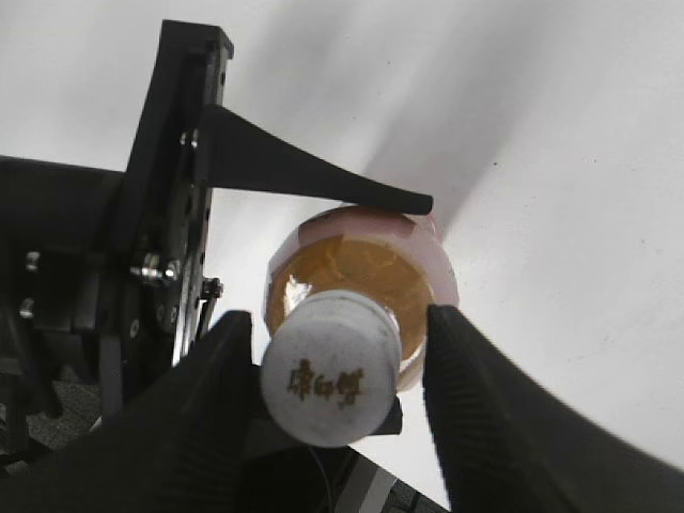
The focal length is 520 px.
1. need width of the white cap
It measures about 1.1 inches.
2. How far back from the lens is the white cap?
I'd estimate 4.3 inches.
